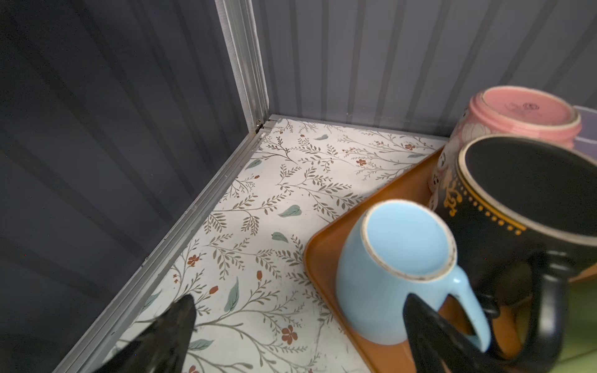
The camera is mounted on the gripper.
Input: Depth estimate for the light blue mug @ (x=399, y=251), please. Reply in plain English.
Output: The light blue mug @ (x=399, y=251) sits about 13.3 cm away.
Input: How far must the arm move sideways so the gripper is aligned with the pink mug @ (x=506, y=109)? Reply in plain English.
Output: About 20.7 cm to the right.
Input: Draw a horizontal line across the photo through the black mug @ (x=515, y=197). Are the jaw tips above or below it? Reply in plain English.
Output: In the photo, the jaw tips are below the black mug @ (x=515, y=197).
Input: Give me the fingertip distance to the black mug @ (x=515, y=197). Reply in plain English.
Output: Close to 16.0 cm.
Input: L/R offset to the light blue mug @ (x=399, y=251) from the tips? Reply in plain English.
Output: 6.5 cm to the right, more or less.
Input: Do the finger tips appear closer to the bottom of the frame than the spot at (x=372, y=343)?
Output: No.
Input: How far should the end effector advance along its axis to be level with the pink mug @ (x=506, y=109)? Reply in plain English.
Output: 15.1 cm from the fingertips.
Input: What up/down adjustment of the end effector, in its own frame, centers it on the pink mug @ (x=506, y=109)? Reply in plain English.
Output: That's 5.9 cm up, gripper frame.
